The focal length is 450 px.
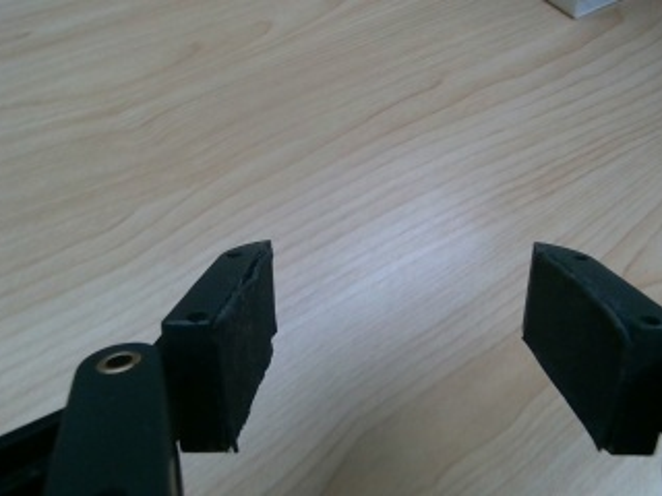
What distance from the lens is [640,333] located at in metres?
0.065

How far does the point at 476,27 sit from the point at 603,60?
70 mm

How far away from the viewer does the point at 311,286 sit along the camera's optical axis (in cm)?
16.3

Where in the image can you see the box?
(588,7)

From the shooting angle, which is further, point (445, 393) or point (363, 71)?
point (363, 71)

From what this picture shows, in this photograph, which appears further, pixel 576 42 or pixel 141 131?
pixel 576 42

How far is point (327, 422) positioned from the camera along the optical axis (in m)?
0.138

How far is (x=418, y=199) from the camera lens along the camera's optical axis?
18.3 centimetres

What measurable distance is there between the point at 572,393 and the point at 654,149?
0.555ft

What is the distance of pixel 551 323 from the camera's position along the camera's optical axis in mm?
87

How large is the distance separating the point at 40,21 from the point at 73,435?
289 mm

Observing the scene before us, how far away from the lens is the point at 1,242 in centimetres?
17.9

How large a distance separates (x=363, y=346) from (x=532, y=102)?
5.91 inches

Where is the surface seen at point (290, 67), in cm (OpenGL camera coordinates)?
(-2.0, 9.3, -23.3)

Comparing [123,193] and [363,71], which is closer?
[123,193]

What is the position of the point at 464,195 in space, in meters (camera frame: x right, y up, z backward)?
(0.055, 0.022, -0.183)

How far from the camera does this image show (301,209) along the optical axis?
0.598ft

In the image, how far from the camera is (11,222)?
184mm
